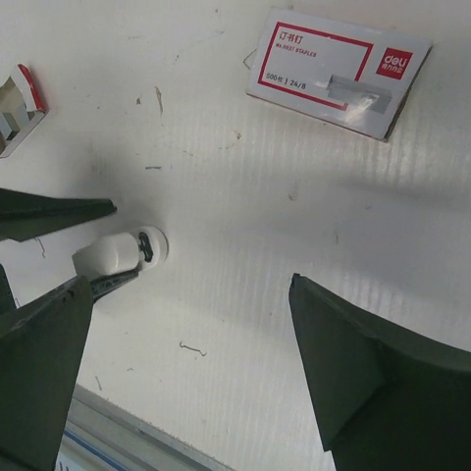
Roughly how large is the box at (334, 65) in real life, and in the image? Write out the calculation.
True span ≈ 6.7 cm
Edges: (260, 40), (408, 91)
Span in the image = √((408 - 260)² + (91 - 40)²) = 157 px
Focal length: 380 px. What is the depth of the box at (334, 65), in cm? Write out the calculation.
Distance from the camera = focal length × true span / span in the image = 380 × 6.7 / 157 = 16.2 cm
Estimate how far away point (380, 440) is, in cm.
8.0
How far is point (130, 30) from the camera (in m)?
0.23
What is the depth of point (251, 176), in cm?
20.3
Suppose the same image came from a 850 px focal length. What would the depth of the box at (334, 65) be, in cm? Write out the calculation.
Distance from the camera = focal length × true span / span in the image = 850 × 6.7 / 157 = 36.3 cm
